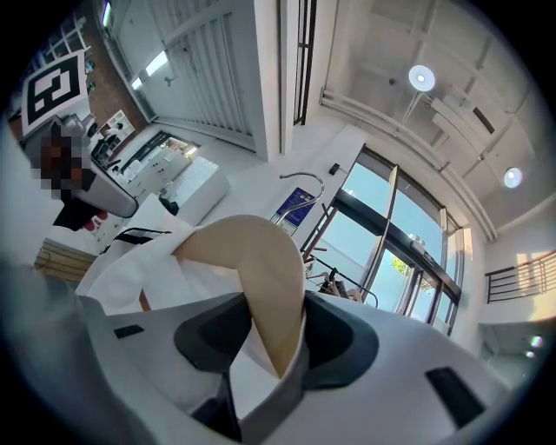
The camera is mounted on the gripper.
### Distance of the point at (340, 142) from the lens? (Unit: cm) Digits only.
201.1

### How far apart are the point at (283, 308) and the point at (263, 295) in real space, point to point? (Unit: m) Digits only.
0.016

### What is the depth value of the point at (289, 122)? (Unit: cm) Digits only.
145.4

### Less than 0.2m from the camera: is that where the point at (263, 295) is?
yep

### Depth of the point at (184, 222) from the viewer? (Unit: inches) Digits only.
46.1

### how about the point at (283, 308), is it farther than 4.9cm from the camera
yep

